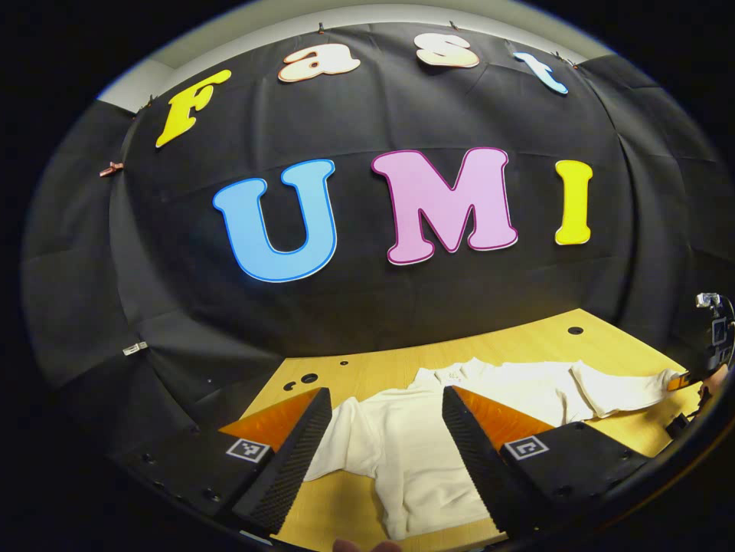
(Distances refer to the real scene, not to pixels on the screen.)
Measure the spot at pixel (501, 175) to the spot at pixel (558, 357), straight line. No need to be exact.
roughly 56 cm

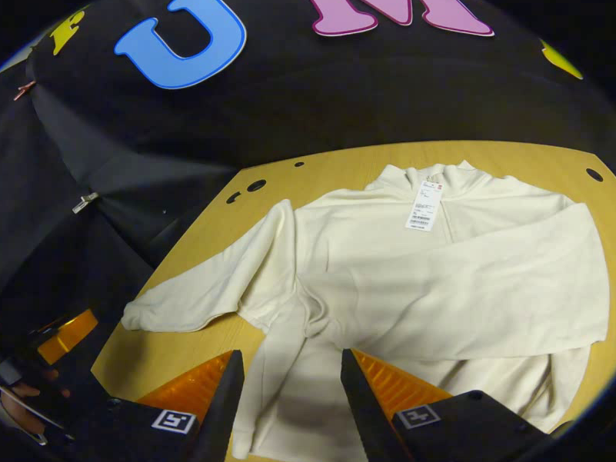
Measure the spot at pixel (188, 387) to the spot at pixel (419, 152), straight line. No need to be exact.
roughly 59 cm

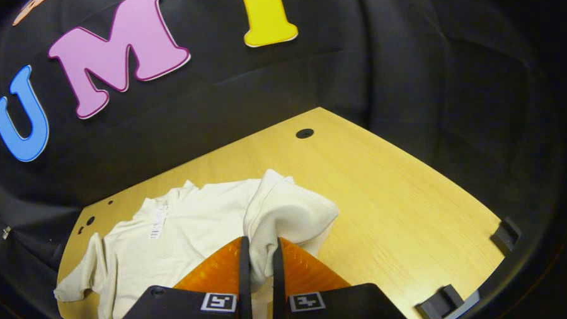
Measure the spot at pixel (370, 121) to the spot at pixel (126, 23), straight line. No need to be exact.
roughly 88 cm

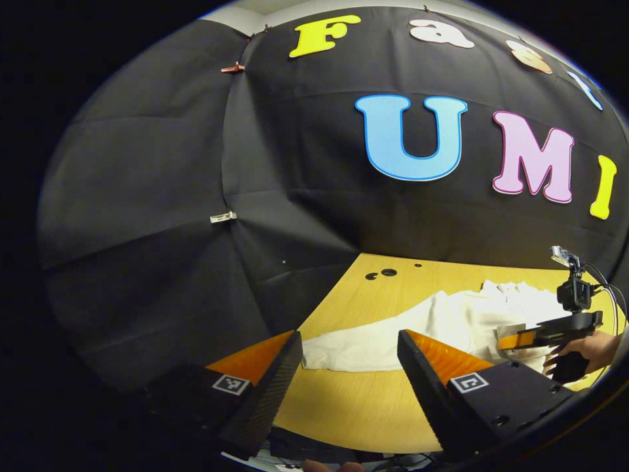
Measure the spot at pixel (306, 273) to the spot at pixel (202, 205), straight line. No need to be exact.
roughly 47 cm

